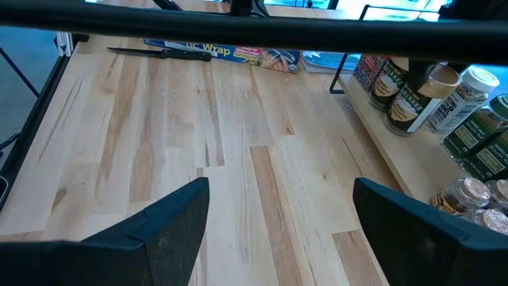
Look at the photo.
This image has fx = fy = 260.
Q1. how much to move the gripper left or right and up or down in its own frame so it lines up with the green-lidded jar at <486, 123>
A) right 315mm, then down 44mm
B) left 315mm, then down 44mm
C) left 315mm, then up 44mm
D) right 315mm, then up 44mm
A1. A) right 315mm, then down 44mm

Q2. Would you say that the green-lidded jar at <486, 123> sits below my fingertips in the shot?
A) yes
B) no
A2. B) no

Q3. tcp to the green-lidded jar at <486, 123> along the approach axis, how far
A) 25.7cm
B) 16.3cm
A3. A) 25.7cm

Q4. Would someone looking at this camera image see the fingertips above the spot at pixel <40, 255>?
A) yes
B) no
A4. A) yes

